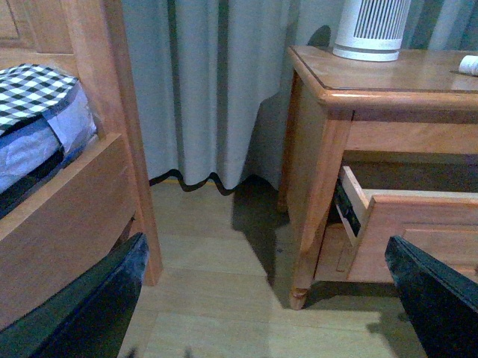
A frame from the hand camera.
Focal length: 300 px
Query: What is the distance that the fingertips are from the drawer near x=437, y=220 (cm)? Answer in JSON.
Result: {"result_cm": 33.1}
